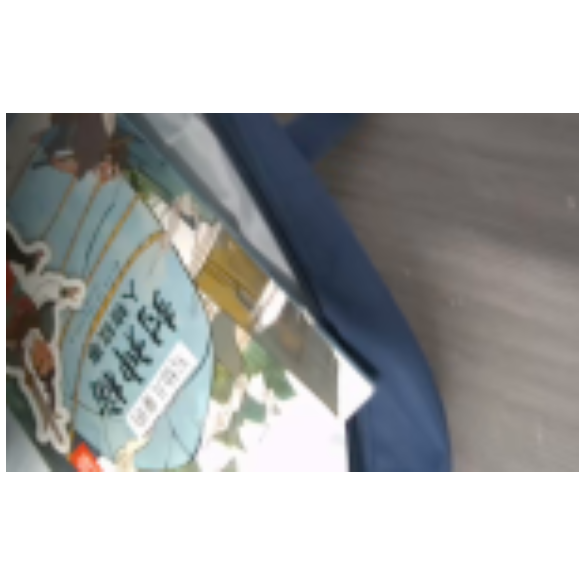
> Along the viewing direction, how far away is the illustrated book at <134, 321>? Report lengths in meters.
0.194 meters
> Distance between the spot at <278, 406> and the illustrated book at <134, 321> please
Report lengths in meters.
0.074 meters
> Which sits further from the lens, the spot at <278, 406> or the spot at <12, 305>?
The spot at <12, 305>
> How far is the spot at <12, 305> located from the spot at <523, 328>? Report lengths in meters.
0.248 meters
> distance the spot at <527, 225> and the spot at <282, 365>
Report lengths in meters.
0.121 meters
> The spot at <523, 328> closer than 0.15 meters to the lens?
No
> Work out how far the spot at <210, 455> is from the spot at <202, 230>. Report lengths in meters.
0.091 meters
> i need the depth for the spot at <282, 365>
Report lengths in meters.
0.177 meters
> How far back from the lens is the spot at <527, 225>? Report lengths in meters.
0.200 meters
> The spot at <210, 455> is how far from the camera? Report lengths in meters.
0.191 meters
